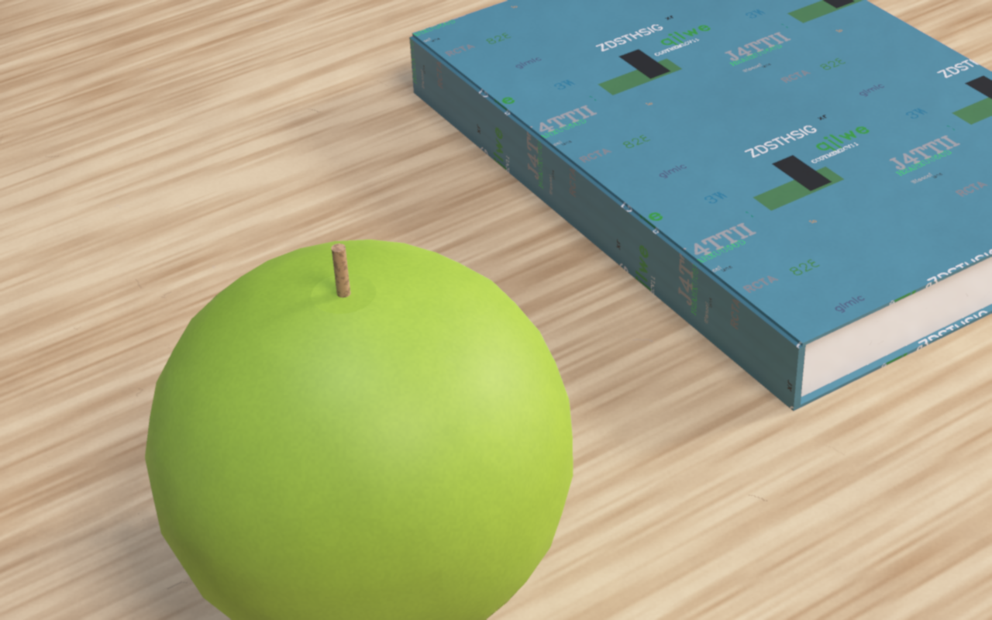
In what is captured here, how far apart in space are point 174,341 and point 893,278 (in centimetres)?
17.1

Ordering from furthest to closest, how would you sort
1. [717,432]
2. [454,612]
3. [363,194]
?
[363,194]
[717,432]
[454,612]

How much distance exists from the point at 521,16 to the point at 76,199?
0.448 feet

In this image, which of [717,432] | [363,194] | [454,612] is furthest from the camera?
[363,194]

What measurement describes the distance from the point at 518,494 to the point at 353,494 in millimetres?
31

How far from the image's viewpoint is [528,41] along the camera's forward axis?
49.3 centimetres

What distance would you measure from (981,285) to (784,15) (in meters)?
0.119

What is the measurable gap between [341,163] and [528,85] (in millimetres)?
56

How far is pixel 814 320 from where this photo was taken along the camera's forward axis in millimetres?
390

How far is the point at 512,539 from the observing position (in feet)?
1.025

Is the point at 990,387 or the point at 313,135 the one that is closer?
the point at 990,387

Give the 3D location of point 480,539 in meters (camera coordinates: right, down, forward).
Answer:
(-0.003, 0.040, 0.306)

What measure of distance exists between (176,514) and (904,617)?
144 mm

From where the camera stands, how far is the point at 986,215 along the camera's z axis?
1.374ft

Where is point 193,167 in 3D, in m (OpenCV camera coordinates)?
(-0.084, -0.039, 0.484)

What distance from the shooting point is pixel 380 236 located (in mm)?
455

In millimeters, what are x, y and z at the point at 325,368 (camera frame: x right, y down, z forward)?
(-29, 10, 301)

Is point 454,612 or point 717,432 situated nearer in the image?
point 454,612

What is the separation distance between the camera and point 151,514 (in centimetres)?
37.8

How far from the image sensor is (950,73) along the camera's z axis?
47.1 cm

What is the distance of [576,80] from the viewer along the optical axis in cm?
47.5

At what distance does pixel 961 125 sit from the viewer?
17.73 inches

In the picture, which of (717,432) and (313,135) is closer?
(717,432)
